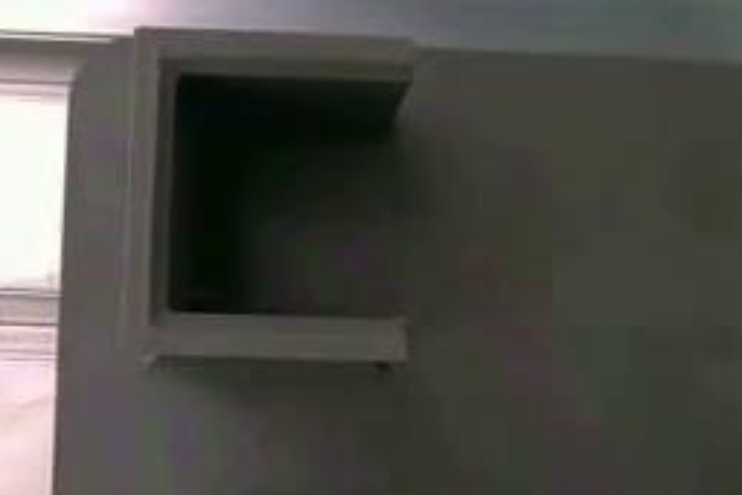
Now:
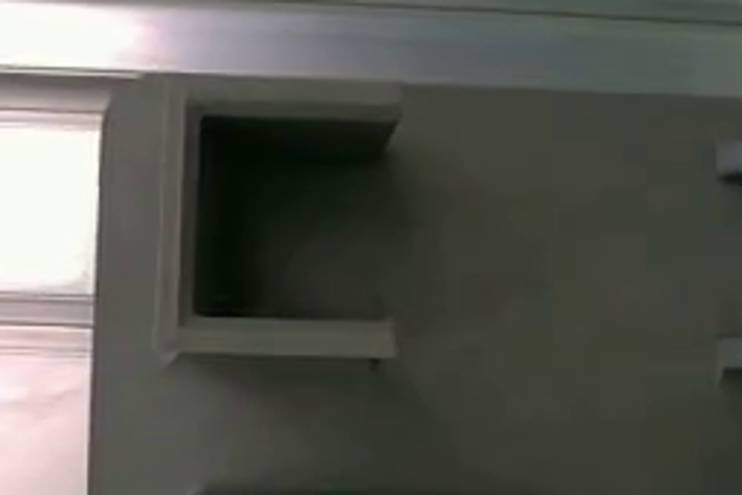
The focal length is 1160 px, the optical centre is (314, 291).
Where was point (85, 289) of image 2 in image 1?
[54, 282]
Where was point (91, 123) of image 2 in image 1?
[59, 93]
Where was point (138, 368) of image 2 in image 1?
[115, 373]
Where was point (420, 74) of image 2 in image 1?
[437, 40]
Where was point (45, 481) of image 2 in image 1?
out of view
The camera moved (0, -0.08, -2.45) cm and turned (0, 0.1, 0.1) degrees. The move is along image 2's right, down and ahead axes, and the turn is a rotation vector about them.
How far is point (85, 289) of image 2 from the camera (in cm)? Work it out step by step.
Match in image 1: (54, 282)
Lens distortion: small
Without the rotation = (54, 282) rotated by (0, -0.1, -0.1) degrees = (52, 282)
Disparity in x = 52 - 85 = -33 px
Pixels from centre = 52 - 314 = -262 px
Depth = (focal length · move right - pixels from centre · move ahead) / disparity = (1160 · 0 - (-262) · (-2.45)) / (-33) = (0 - 641.9) / (-33) = -641.9 / (-33) = 19.5 cm
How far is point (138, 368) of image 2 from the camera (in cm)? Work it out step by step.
Match in image 1: (115, 373)
Lens distortion: small
Without the rotation = (115, 373) rotated by (0, -0.1, -0.1) degrees = (113, 373)
Disparity in x = 113 - 138 = -25 px
Pixels from centre = 113 - 314 = -201 px
Depth = (focal length · move right - pixels from centre · move ahead) / disparity = (1160 · 0 - (-201) · (-2.45)) / (-25) = (0 - 492.45) / (-25) = -492.45 / (-25) = 19.7 cm
